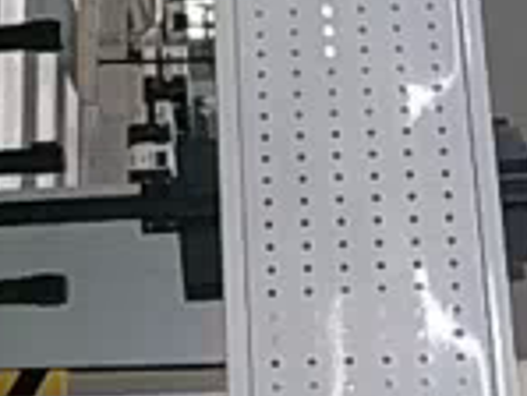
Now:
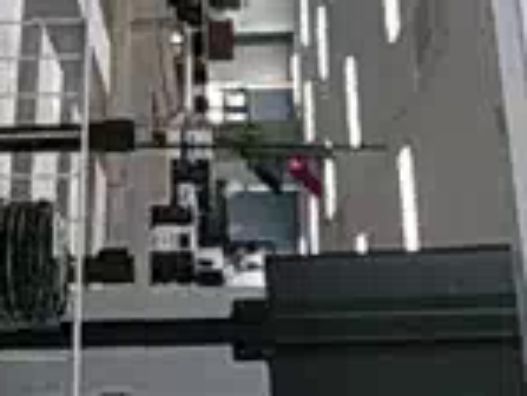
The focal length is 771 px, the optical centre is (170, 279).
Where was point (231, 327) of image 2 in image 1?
[141, 203]
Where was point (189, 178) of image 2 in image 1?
[165, 96]
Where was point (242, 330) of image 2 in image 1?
[151, 205]
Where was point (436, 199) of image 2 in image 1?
hidden
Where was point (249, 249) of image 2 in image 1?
hidden
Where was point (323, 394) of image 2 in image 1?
hidden
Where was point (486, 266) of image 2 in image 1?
hidden
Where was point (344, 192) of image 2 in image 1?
hidden
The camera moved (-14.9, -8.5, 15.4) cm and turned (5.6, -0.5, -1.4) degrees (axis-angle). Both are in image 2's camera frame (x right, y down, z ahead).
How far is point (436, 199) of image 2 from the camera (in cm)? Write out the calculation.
Same point in image 1: hidden, so can't triangulate
Depth by eye ~ 546.2 cm
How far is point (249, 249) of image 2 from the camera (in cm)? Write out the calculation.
Same point in image 1: hidden, so can't triangulate
Depth by eye ~ 905.6 cm
